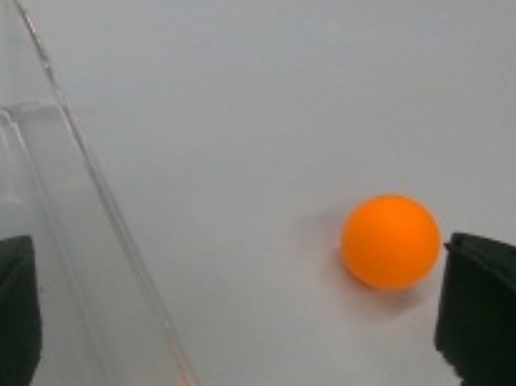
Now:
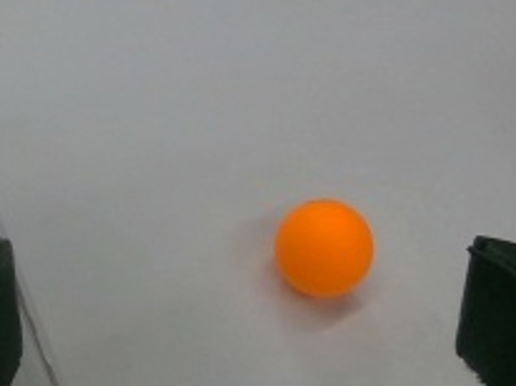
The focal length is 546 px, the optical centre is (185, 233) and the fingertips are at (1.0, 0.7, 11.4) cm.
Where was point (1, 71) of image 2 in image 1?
[75, 61]
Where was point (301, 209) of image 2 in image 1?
[370, 203]
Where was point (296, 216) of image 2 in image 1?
[364, 210]
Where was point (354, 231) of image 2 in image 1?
[421, 227]
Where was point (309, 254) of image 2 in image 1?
[375, 247]
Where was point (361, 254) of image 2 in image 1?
[427, 250]
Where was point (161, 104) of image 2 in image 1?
[228, 98]
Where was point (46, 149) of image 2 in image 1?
[118, 136]
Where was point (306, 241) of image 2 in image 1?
[373, 235]
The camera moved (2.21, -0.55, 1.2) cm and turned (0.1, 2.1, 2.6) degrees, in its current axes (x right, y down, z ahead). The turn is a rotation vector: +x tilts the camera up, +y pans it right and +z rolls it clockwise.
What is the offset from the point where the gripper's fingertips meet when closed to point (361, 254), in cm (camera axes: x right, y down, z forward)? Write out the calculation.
Same point in image 1: (427, 250)
Lens distortion: small
Without the rotation = (427, 250) rotated by (-0.1, -2.1, -2.6) degrees = (404, 240)
Disparity in x = 404 - 361 = 43 px
Pixels from centre = 404 - 185 = 219 px
Depth = (focal length * move right - pixels from centre * move ahead) / disparity = (546 * 2.21 - 219 * 1.2) / 43 = (1206.66 - 262.8) / 43 = 943.86 / 43 = 22.0 cm
Right of the camera = (x - centre x) * depth / focal length = (361 - 185) * 22.0 / 546 = 7.1 cm
Down from the camera = (y - centre y) * depth / focal length = (254 - 233) * 22.0 / 546 = 0.8 cm
Offset = (right, down, depth) - fingertips = (7.1, 0.8, 22.0) - (1.0, 0.7, 11.4) = (6.1, 0.1, 10.6) cm
If I closed now, would that point be between the fingertips? no
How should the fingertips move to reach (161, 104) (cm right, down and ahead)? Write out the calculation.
Same point in image 1: (228, 98)
Lens distortion: small
Without the rotation = (228, 98) rotated by (-0.1, -2.1, -2.6) degrees = (202, 98)
Disparity in x = 202 - 161 = 41 px
Pixels from centre = 202 - 185 = 17 px
Depth = (focal length * move right - pixels from centre * move ahead) / disparity = (546 * 2.21 - 17 * 1.2) / 41 = (1206.66 - 20.4) / 41 = 1186.26 / 41 = 28.9 cm
Right of the camera = (x - centre x) * depth / focal length = (161 - 185) * 28.9 / 546 = -1.3 cm
Down from the camera = (y - centre y) * depth / focal length = (104 - 233) * 28.9 / 546 = -6.8 cm
Offset = (right, down, depth) - fingertips = (-1.3, -6.8, 28.9) - (1.0, 0.7, 11.4) = (-2.3, -7.5, 17.5) cm
If I closed now, would that point be between the fingertips? no
